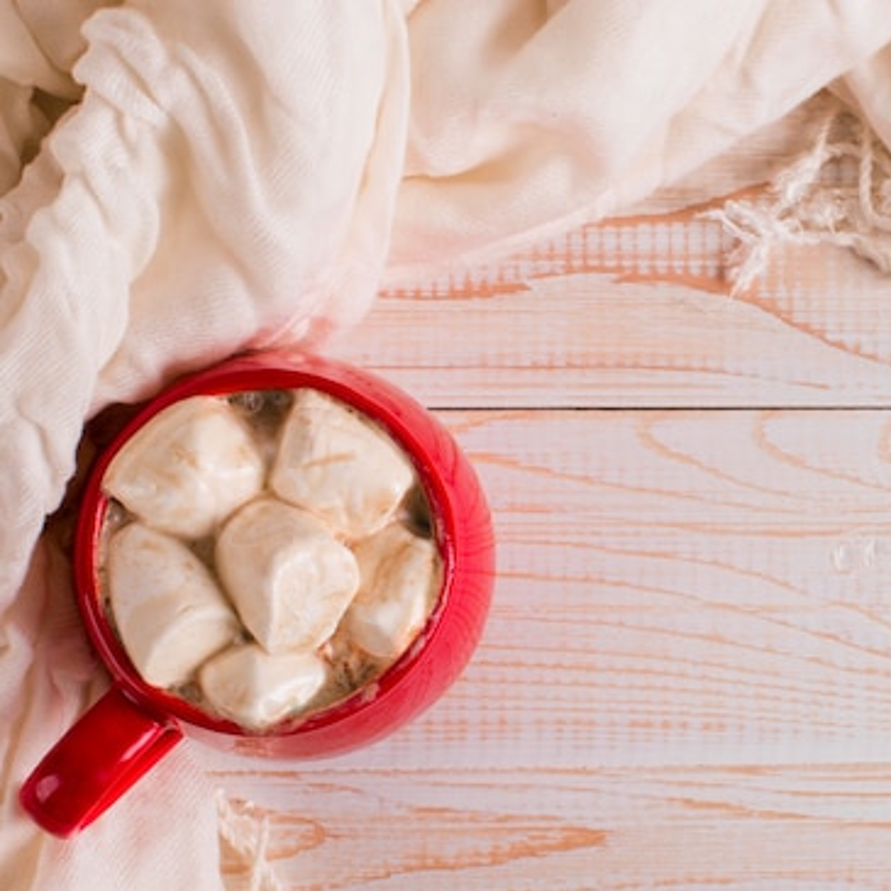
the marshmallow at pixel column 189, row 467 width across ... 29 mm.
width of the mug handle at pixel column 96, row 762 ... 19 mm.
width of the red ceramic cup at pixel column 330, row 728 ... 93 mm.
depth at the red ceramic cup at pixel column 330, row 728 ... 602 mm.
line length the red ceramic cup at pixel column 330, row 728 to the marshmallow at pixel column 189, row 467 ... 69 mm.
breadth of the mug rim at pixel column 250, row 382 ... 94 mm.
